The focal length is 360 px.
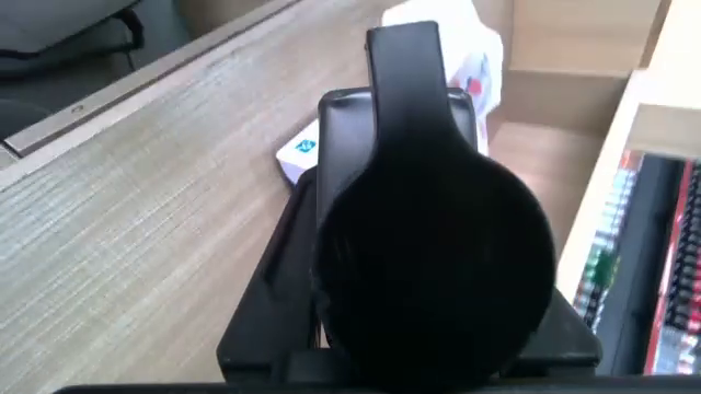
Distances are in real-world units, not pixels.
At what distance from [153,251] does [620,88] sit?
33.25 inches

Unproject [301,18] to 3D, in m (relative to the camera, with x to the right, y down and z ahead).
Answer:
(-0.042, -0.155, 0.311)

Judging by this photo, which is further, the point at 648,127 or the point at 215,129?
the point at 648,127

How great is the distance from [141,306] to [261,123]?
0.17 metres

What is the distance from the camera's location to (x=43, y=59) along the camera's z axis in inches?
27.14

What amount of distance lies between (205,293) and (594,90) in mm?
813

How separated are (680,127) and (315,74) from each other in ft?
2.55

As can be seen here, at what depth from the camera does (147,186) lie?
24.8cm

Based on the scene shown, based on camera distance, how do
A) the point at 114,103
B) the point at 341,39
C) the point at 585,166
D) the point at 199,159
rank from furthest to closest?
1. the point at 585,166
2. the point at 341,39
3. the point at 199,159
4. the point at 114,103

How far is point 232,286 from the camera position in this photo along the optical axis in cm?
33.9

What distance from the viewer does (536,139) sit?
79.5cm

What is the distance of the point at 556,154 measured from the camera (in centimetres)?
74.5

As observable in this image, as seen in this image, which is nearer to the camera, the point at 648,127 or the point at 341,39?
the point at 341,39

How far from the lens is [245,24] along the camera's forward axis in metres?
0.28

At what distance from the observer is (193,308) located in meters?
0.31

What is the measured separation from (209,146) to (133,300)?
5.04 inches

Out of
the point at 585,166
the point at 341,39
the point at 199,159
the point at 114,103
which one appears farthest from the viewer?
the point at 585,166

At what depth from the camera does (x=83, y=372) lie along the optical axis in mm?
250

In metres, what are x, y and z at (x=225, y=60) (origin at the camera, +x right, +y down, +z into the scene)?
(-0.093, -0.101, 0.266)

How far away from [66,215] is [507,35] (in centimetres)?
81.1

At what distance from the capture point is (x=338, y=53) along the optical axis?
1.181 ft

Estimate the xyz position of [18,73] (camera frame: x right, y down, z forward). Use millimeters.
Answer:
(-622, -230, 665)

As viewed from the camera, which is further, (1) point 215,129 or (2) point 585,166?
(2) point 585,166
